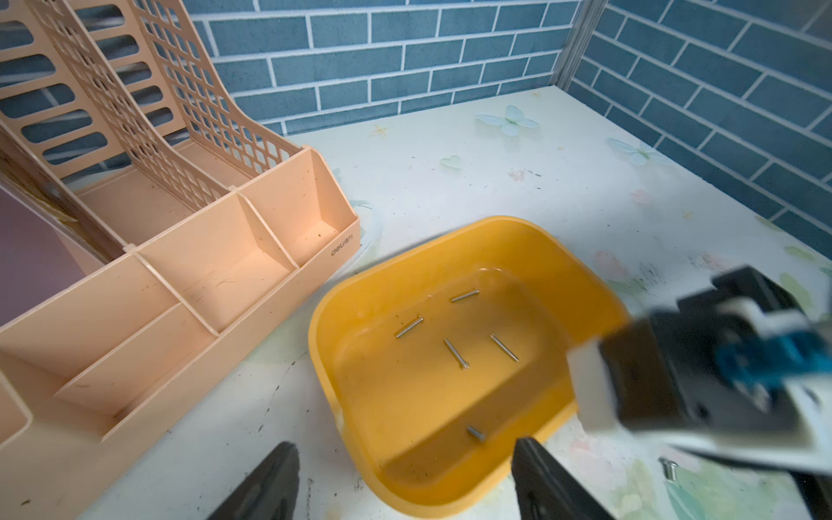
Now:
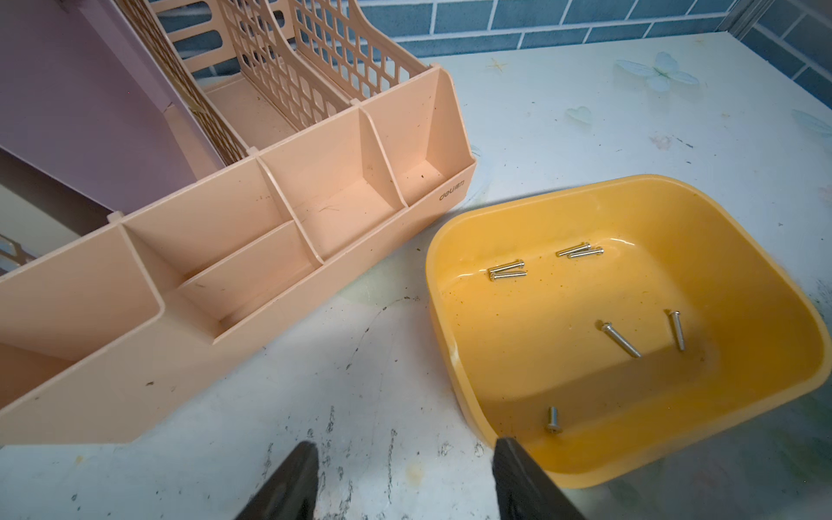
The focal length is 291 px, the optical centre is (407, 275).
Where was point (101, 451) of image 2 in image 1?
out of view
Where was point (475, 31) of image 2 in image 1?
[358, 104]
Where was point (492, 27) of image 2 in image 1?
[372, 100]
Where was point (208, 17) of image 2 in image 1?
[89, 121]
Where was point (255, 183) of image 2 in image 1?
[138, 276]
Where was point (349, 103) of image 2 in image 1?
[227, 189]
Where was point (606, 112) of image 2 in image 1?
[473, 157]
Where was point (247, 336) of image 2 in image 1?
[144, 424]
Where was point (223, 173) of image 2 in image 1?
[97, 275]
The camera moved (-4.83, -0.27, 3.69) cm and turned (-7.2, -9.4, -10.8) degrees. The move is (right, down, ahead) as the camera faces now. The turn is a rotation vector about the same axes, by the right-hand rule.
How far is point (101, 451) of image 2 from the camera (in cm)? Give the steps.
In image 1: out of view, so can't triangulate
Estimated depth ≈ 18.9 cm
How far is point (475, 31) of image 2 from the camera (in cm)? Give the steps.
In image 1: (358, 104)
Lens distortion: small, but non-square pixels can throw off triangulation
Estimated depth ≈ 44.7 cm
